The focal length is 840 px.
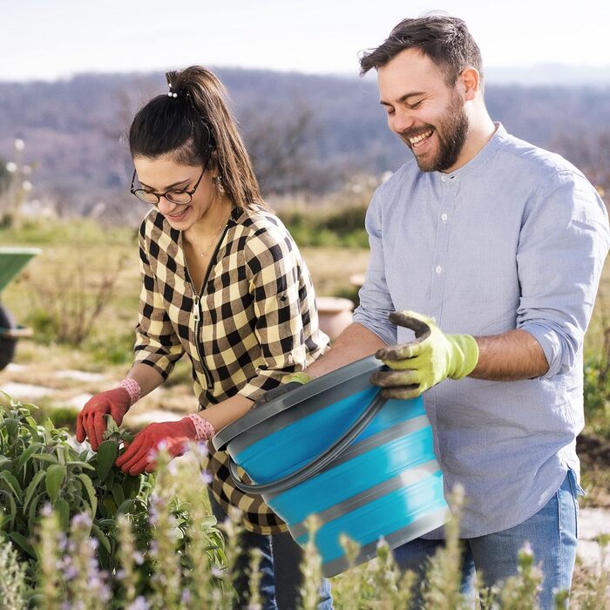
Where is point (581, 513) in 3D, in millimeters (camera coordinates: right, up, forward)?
(1057, -797, 3193)

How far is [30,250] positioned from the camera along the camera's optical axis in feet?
14.8

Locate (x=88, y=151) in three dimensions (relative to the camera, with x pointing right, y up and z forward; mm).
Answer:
(-9344, 6637, 36062)

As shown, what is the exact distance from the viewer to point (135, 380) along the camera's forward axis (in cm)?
187

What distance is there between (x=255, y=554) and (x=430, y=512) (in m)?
0.50

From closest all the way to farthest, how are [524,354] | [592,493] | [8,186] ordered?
[524,354], [592,493], [8,186]

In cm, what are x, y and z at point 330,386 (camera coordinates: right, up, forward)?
(4, -12, 122)

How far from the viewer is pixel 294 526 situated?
134 centimetres

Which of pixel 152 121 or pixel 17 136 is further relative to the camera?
pixel 17 136

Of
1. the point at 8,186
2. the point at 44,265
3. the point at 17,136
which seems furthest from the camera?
the point at 17,136

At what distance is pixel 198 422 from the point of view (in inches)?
63.6

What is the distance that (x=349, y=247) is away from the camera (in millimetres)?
9625

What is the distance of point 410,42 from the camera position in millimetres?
1498

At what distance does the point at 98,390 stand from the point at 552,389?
3799 millimetres

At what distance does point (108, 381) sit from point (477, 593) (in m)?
4.33

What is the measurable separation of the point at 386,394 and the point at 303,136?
2050 centimetres

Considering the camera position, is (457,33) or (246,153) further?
(246,153)

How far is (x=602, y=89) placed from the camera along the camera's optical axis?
120 feet

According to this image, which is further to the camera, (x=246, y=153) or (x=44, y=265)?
(x=44, y=265)

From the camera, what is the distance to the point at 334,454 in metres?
1.20

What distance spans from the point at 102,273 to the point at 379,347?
673 centimetres

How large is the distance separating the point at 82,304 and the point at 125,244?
375cm

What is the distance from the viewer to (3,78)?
1634 inches
